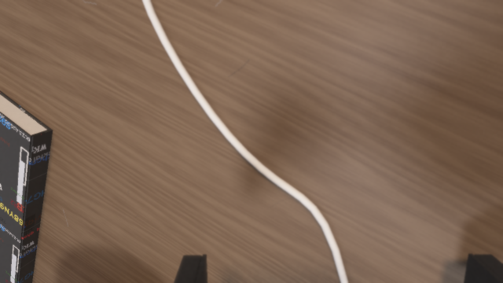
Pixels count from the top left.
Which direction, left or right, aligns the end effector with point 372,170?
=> Confirmed: right.
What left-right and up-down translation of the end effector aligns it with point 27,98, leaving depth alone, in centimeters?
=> It needs 17.6 cm left and 5.4 cm up.
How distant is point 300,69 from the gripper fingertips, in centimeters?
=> Around 8.2 cm, I'd say.
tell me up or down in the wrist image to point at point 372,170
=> Camera frame says up.
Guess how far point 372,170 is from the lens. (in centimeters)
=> Roughly 13.9 cm from the viewpoint.
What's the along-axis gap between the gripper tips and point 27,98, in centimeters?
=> Roughly 10.9 cm.
